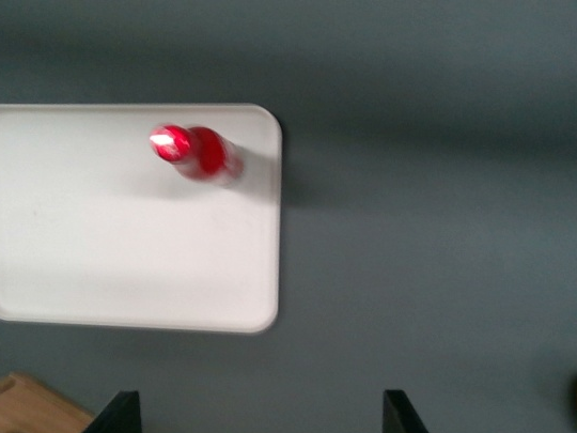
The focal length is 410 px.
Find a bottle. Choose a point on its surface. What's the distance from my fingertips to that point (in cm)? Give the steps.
Where the fingertips would meet: at (256, 398), depth: about 15.5 cm
Bottle: at (198, 152), depth: about 33.3 cm
Forward = object depth - fingertip depth = 33.3 - 15.5 = 17.8 cm
Right of the fingertips: about -5.9 cm
Down from the fingertips: about -13.8 cm
Total distance = sqrt(forward^2 + right^2 + down^2) = sqrt(17.8^2 + (-5.9)^2 + (-13.8)^2) = 23.3 cm
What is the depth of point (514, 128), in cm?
46.8
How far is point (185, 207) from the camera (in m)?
0.501
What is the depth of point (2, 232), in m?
0.519
